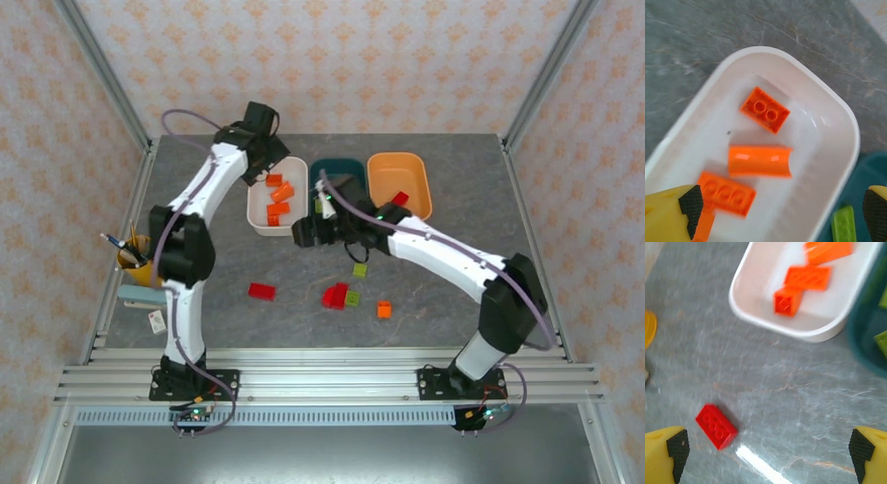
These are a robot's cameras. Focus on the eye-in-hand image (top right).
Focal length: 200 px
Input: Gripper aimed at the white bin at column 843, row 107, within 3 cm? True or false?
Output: False.
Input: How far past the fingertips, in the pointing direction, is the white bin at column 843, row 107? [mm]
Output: 122 mm.
